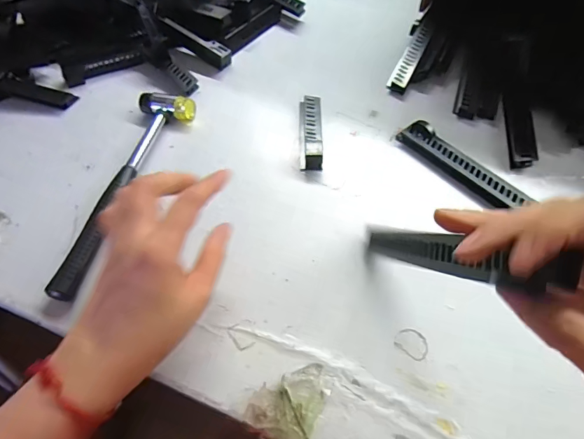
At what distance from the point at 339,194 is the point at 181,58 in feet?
0.872

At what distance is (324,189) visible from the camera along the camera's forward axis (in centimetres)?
38.2

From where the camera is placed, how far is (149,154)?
0.403 metres

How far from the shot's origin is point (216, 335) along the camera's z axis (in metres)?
0.309

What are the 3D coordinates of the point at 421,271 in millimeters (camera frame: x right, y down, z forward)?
(110, 44, 331)

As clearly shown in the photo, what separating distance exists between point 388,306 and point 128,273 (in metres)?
0.199

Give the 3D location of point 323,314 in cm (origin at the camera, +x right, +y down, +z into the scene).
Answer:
(2.6, 7.7, 31.7)

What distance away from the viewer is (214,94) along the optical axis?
0.459 metres

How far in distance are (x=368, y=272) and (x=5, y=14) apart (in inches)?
21.01

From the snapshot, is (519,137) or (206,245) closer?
(206,245)

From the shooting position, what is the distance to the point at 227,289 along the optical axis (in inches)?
12.88

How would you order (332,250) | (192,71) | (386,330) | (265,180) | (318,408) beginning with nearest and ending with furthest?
1. (318,408)
2. (386,330)
3. (332,250)
4. (265,180)
5. (192,71)

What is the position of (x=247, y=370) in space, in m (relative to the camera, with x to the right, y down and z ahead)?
(-0.033, 0.113, 0.293)

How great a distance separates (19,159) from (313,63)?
1.159ft

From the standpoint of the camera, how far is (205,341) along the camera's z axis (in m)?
0.306

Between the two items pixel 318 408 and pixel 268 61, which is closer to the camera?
pixel 318 408

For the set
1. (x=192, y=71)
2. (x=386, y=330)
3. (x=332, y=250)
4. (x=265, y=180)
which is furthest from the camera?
(x=192, y=71)

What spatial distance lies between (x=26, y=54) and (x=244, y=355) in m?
0.470

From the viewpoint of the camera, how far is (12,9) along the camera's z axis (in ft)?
1.589

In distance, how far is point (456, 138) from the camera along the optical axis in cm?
41.5

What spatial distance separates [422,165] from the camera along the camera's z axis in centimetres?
39.1

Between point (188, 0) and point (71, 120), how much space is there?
0.225 m

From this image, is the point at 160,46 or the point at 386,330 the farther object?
the point at 160,46
